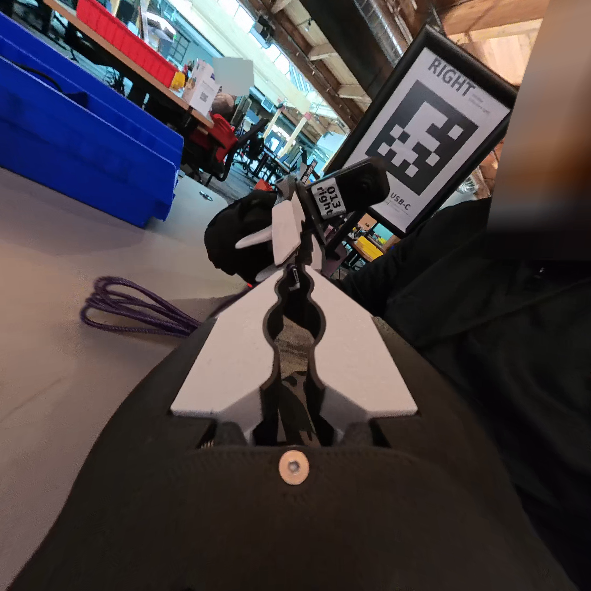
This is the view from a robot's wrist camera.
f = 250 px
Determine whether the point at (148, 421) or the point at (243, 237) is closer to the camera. point at (148, 421)
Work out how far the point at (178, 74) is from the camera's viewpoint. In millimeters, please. 1698
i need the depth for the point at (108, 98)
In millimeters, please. 390
